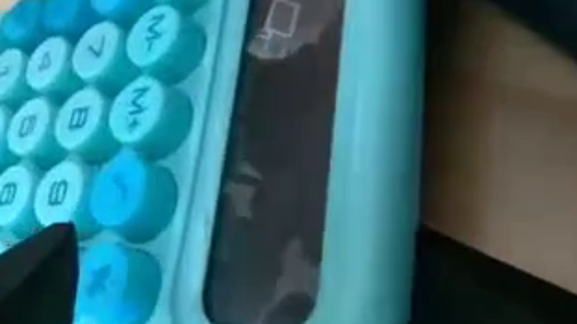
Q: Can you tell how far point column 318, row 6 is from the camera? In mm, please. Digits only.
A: 118
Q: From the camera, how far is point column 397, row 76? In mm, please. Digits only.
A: 107
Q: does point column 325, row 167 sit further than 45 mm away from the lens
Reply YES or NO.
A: YES
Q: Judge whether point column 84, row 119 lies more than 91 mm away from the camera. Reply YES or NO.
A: YES
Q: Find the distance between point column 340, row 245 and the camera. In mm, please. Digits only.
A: 97
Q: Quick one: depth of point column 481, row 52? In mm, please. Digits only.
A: 131
